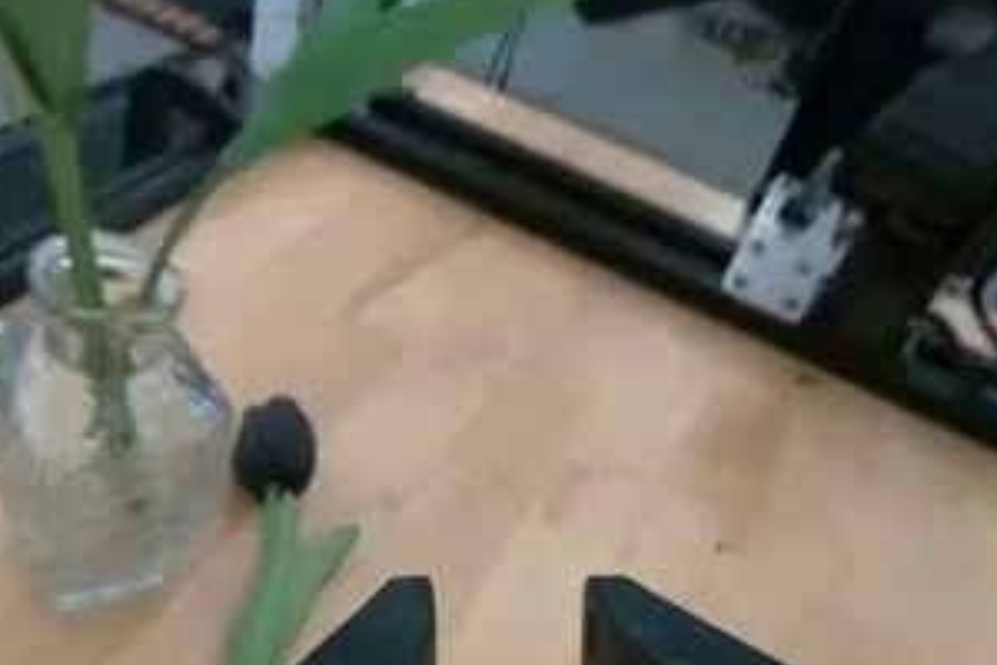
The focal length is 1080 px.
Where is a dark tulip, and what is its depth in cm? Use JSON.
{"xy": [274, 447], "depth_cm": 42.8}
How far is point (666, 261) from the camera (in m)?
0.64
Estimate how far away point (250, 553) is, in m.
0.42
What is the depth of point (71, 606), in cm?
37.8
